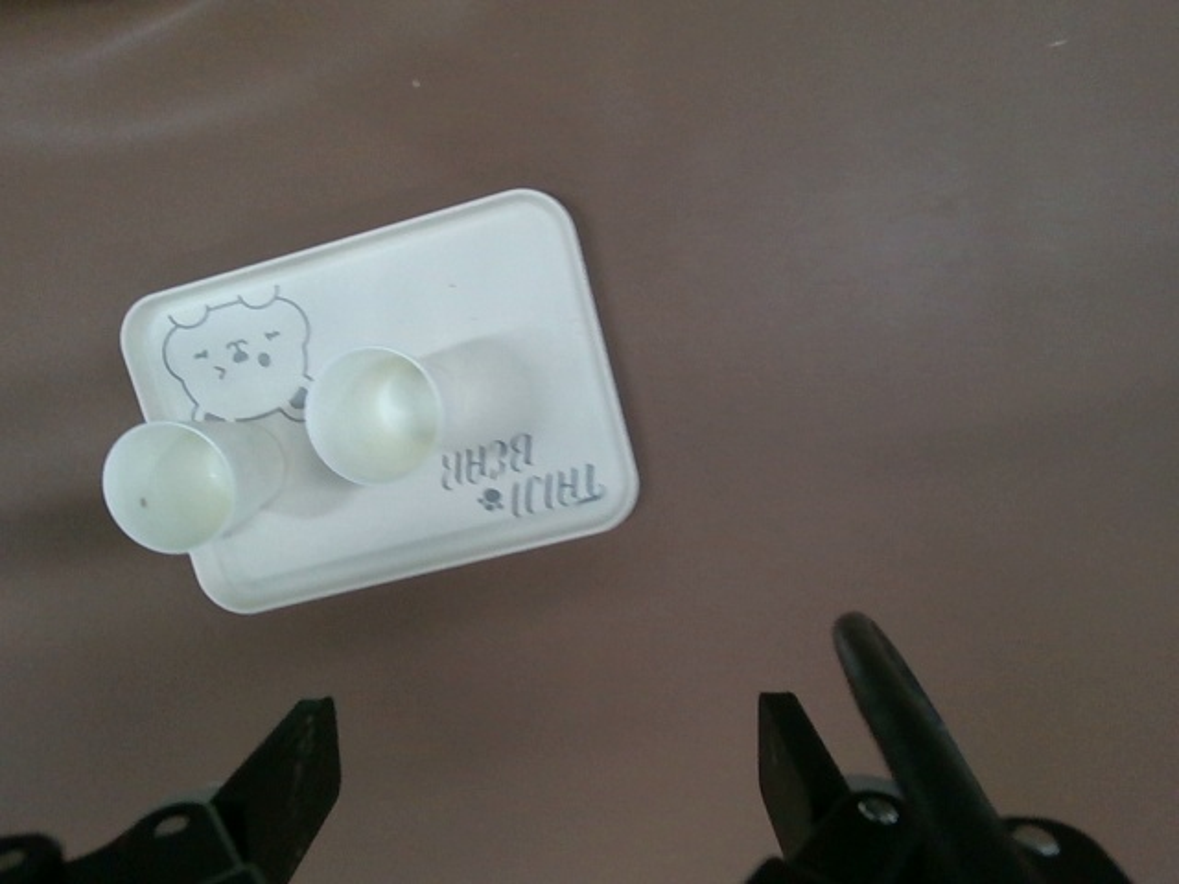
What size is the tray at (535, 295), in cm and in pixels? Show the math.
Actual span ≈ 29.8 cm
Edges: (103, 477), (604, 349)
Span in the image = sqrt((604 - 103)^2 + (477 - 349)^2) = 517 px
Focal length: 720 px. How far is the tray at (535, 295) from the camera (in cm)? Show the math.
Distance from the camera = focal length * actual span / span in the image = 720 * 29.8 / 517 = 41.5 cm
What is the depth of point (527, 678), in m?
0.491
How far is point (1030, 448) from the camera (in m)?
0.448
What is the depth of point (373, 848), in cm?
51.7
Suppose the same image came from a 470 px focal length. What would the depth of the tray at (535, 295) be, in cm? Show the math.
Distance from the camera = focal length * actual span / span in the image = 470 * 29.8 / 517 = 27.1 cm
